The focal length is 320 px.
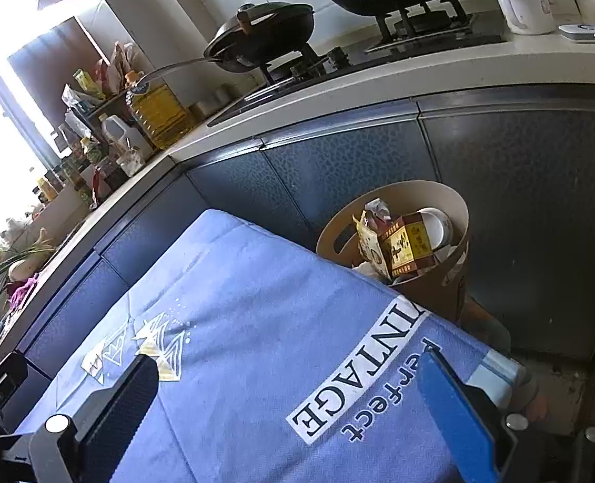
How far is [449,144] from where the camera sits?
44.3 centimetres

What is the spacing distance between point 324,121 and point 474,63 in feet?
0.965

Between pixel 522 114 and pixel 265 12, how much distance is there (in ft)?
1.837

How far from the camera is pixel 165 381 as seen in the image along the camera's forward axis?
343 mm

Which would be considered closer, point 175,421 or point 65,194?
point 175,421

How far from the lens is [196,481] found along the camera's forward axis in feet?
0.751

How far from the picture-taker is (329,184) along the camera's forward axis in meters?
0.665

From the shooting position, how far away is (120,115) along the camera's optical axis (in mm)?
1074

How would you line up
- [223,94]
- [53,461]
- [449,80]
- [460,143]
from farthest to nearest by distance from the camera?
[223,94] > [460,143] > [449,80] > [53,461]

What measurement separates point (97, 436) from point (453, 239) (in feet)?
1.403

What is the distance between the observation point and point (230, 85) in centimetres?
114.6

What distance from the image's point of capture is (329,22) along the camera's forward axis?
86.9 cm

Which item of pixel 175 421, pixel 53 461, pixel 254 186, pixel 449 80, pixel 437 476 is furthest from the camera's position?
pixel 254 186

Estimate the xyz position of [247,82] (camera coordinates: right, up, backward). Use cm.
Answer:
(-19.5, 64.6, -118.2)

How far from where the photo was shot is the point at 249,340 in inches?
12.96

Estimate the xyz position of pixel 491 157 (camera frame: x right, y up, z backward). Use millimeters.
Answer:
(288, 130, -409)

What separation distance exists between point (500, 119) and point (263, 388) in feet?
1.468

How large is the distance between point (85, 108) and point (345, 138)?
108.2 centimetres

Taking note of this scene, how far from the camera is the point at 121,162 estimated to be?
3.337 feet

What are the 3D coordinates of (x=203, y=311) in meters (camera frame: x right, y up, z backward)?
(-0.119, -0.088, -0.391)

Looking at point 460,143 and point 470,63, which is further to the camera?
point 460,143

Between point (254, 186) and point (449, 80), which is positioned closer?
point (449, 80)

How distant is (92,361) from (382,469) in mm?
491
